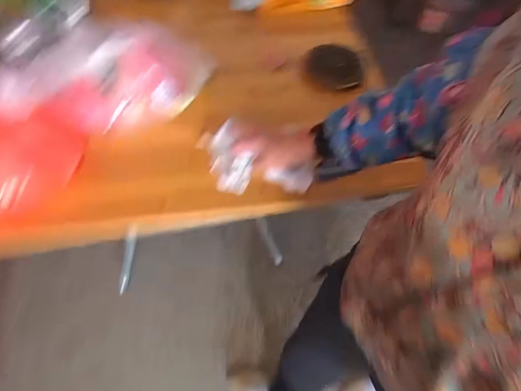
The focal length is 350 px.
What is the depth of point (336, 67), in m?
0.75
